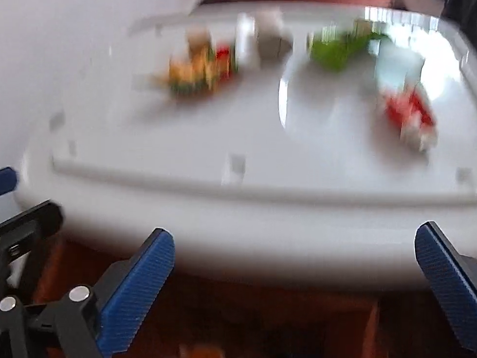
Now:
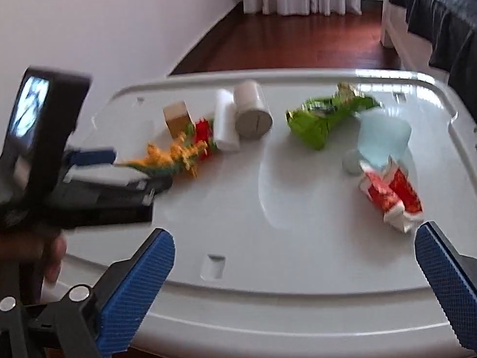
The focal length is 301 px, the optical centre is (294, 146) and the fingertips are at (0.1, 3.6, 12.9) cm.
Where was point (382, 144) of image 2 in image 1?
[398, 71]
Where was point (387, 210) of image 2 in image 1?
[403, 128]
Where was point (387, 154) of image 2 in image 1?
[402, 80]
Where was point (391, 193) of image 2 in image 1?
[408, 110]
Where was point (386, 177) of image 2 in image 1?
[402, 100]
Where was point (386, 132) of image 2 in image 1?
[401, 61]
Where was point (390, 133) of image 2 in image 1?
[405, 62]
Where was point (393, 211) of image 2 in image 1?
[409, 130]
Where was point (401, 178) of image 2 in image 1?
[416, 101]
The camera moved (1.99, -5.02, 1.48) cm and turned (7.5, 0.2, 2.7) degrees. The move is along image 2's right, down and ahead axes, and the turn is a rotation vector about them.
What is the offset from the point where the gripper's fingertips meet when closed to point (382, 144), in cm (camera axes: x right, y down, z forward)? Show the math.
In image 1: (398, 71)
Lens distortion: too large to triangulate
Depth ≈ 32.9 cm
Right of the camera ≈ 9.9 cm
Down from the camera ≈ -0.2 cm
From the fingertips = (right, down, depth) - fingertips = (9.9, -0.2, 32.9) - (0.1, 3.6, 12.9) = (9.8, -3.8, 20.0) cm
If I closed now, would that point be between the fingertips? no
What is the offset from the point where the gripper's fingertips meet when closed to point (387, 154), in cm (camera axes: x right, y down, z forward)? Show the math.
In image 1: (402, 80)
Lens distortion: too large to triangulate
Depth ≈ 32.5 cm
Right of the camera ≈ 10.4 cm
Down from the camera ≈ 0.9 cm
From the fingertips = (right, down, depth) - fingertips = (10.4, 0.9, 32.5) - (0.1, 3.6, 12.9) = (10.3, -2.7, 19.6) cm
If I closed now, would that point be between the fingertips? no
